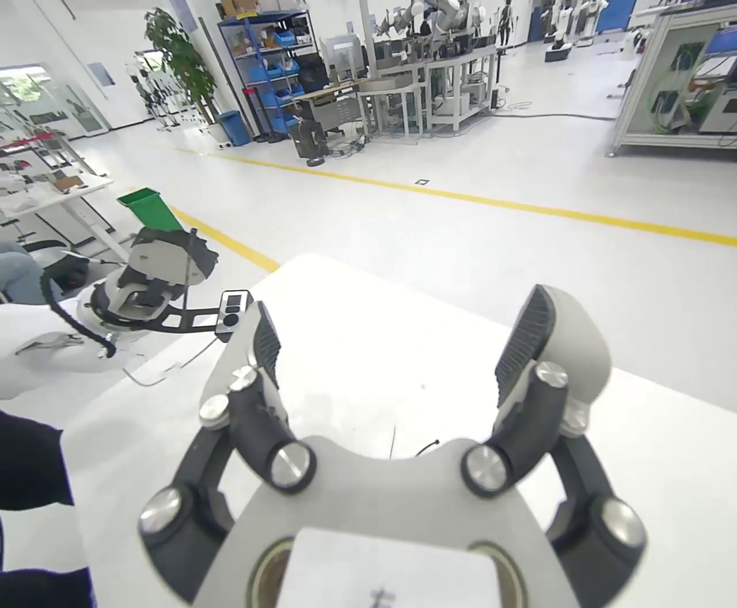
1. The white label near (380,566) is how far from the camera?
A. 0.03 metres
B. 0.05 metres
B. 0.05 metres
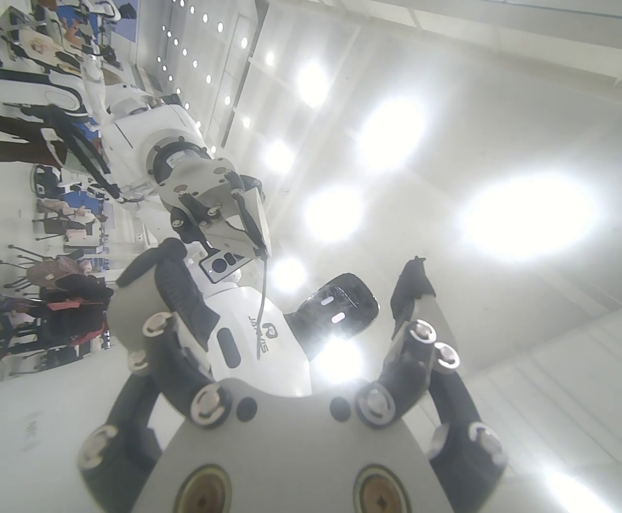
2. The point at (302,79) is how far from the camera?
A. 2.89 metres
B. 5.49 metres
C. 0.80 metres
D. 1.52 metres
B. 5.49 metres
